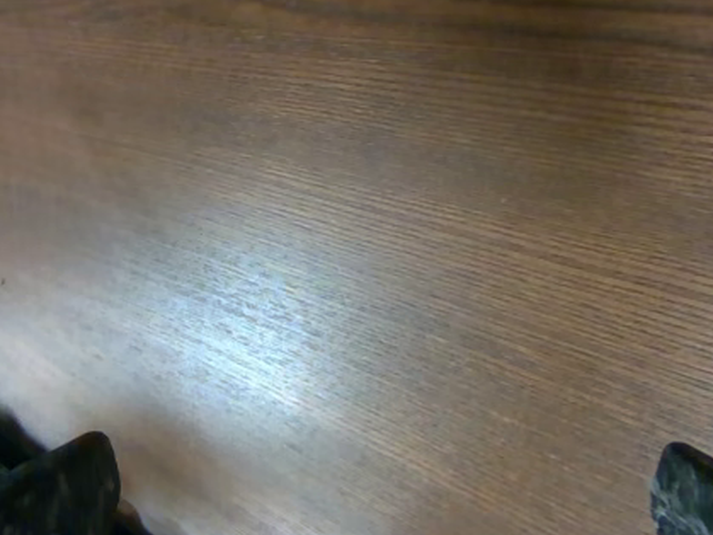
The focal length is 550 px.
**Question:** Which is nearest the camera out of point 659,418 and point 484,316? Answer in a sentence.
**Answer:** Of point 659,418 and point 484,316, the lower depth value goes to point 659,418.

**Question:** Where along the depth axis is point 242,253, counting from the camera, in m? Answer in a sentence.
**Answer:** The distance between the lens and point 242,253 is 0.268 m.

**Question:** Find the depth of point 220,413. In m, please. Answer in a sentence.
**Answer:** Point 220,413 is at a depth of 0.302 m.

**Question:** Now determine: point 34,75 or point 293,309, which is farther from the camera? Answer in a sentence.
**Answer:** Ranking point 34,75 and point 293,309 by depth, the farther comes out as point 34,75.

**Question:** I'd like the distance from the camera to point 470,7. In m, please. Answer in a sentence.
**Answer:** Relative to the camera, point 470,7 sits at a depth of 0.183 m.

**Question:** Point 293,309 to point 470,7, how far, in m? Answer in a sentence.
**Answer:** The real-world distance between point 293,309 and point 470,7 is approximately 0.145 m.

